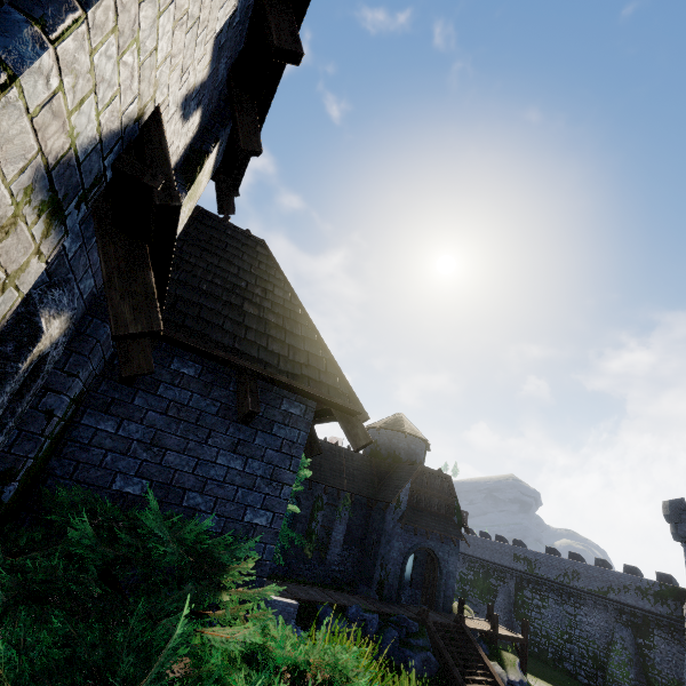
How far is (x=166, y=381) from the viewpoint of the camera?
4.71 metres

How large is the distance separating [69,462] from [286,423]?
2.53 meters

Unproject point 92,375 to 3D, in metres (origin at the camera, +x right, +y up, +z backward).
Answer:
(-2.65, -0.34, -3.89)

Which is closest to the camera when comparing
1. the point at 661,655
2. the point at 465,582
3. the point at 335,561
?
the point at 335,561

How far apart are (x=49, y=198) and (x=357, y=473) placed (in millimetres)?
29612

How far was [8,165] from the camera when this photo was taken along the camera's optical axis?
120cm

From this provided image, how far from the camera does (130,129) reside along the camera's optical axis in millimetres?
1979

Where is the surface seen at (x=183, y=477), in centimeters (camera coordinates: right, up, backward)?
(-196, -165, -453)

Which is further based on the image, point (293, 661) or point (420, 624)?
point (420, 624)

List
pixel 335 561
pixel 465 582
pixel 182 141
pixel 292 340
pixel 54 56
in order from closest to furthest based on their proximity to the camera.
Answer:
pixel 54 56, pixel 182 141, pixel 292 340, pixel 335 561, pixel 465 582

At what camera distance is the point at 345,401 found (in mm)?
5229

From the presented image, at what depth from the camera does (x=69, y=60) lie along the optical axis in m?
1.24

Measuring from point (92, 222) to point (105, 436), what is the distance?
270 centimetres

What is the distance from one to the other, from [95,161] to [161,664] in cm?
247

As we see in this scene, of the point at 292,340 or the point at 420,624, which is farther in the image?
the point at 420,624

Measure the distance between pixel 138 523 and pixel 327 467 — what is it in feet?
83.8

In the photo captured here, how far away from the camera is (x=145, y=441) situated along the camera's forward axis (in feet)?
14.6

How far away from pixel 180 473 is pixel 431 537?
26.9m

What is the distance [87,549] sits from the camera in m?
2.83

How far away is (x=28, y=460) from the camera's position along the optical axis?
3075 millimetres

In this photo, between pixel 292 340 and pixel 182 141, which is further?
pixel 292 340

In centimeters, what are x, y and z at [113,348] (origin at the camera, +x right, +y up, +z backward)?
(-270, -6, -434)

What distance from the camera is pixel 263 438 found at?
5.10 metres
